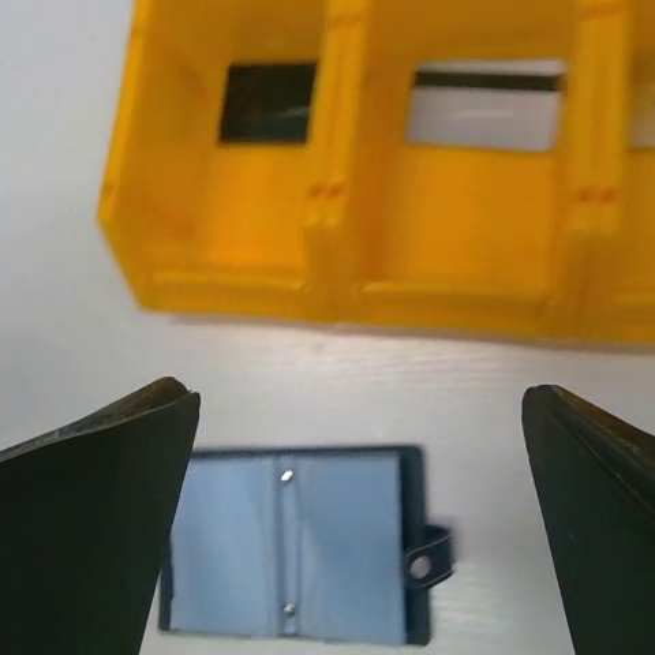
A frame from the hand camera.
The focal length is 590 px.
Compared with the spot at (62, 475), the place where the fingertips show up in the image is higher.
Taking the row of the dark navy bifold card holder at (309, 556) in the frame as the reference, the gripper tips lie above it.
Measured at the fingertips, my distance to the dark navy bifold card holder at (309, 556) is 21 centimeters.
